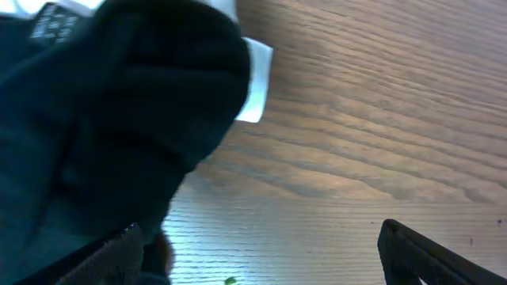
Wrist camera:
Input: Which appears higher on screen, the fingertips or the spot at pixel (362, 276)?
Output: the fingertips
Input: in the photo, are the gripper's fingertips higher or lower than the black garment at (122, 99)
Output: lower
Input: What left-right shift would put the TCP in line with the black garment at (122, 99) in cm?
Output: left 6.3
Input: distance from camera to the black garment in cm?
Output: 12.3
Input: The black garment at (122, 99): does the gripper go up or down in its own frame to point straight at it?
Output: up
